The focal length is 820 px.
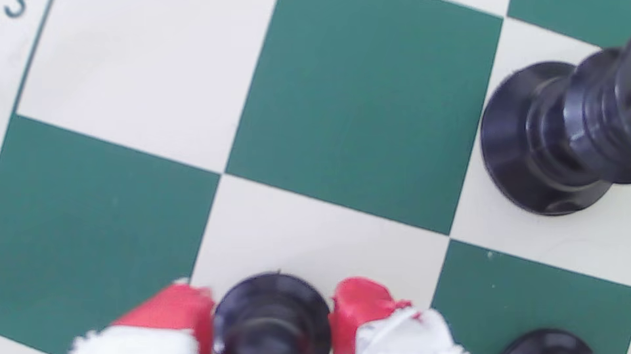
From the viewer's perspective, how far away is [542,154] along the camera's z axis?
0.114 metres

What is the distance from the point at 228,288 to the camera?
12.7 cm

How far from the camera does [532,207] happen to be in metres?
0.124

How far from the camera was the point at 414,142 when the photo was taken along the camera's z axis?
12.9 centimetres

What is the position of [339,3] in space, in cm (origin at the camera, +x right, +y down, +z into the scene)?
(0.4, -2.8, 13.0)

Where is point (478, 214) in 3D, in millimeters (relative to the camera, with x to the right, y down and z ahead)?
(26, 6, 128)

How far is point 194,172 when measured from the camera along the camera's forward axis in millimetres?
128

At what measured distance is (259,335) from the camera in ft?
0.341

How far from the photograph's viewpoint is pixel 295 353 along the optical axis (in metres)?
0.104

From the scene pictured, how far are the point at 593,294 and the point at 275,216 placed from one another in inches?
2.16

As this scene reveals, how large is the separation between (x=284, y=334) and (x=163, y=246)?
32 millimetres

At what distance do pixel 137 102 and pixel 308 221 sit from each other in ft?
0.110

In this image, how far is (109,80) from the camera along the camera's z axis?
129 mm

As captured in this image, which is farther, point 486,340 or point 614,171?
point 486,340

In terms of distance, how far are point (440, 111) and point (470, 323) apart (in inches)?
1.37

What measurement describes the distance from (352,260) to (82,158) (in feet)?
0.152

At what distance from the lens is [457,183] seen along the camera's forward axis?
128 millimetres

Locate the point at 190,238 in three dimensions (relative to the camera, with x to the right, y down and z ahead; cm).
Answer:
(-2.0, 1.0, 12.7)

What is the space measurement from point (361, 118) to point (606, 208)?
1.74 inches

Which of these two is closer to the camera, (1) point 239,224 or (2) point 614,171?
(2) point 614,171
